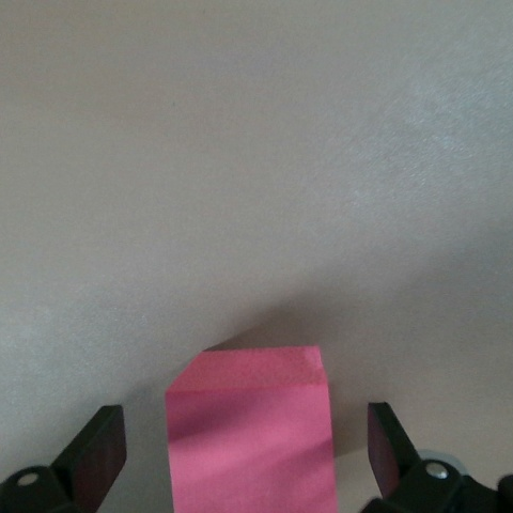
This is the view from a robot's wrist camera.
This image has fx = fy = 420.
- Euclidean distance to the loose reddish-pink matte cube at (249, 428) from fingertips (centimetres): 1.5
